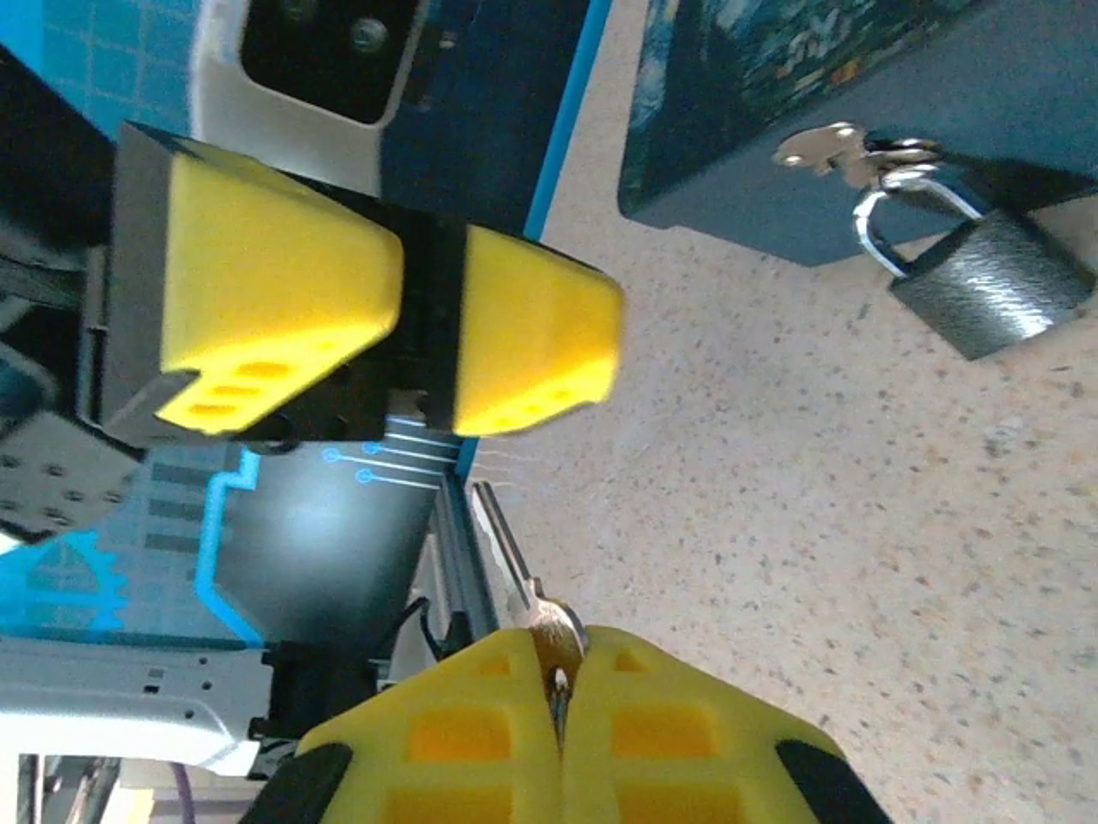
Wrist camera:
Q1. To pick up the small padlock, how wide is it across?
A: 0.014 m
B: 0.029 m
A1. B

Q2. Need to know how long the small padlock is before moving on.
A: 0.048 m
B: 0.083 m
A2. A

